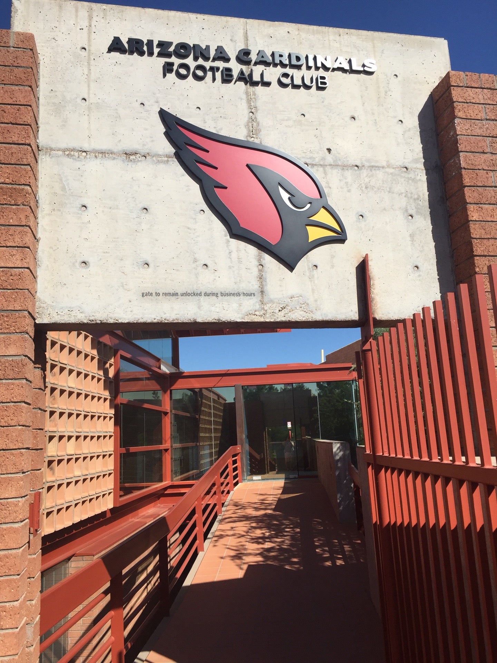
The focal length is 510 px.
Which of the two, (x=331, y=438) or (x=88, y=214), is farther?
(x=331, y=438)

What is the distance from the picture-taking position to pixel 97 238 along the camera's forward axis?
4.12 metres

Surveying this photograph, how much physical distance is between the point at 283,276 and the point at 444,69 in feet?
8.70

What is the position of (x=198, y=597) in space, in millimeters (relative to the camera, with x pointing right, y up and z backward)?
(-612, -3284, -6301)

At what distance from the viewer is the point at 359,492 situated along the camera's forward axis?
29.1ft

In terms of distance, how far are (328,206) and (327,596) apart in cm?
452

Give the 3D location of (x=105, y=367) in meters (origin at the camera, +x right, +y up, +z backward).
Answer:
(-2.69, -0.67, -9.58)

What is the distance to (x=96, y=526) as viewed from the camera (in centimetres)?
880

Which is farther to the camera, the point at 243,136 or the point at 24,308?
the point at 243,136

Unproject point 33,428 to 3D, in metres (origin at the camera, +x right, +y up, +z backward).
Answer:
(-1.56, -0.70, -3.71)

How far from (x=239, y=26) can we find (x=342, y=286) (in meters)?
2.63

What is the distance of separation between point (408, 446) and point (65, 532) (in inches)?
246

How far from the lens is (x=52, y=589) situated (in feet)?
11.7

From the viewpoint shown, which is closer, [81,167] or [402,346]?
[402,346]

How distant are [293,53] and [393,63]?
0.98 metres

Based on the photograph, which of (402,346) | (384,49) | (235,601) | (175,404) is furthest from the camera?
(175,404)

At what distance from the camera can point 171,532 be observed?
19.4 ft

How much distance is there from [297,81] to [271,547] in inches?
260

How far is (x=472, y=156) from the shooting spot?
4.43 meters

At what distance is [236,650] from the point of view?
4.98m

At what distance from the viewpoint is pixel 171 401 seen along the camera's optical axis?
48.9 feet

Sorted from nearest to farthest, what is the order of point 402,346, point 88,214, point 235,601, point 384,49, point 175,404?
point 402,346, point 88,214, point 384,49, point 235,601, point 175,404

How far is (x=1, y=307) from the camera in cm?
360
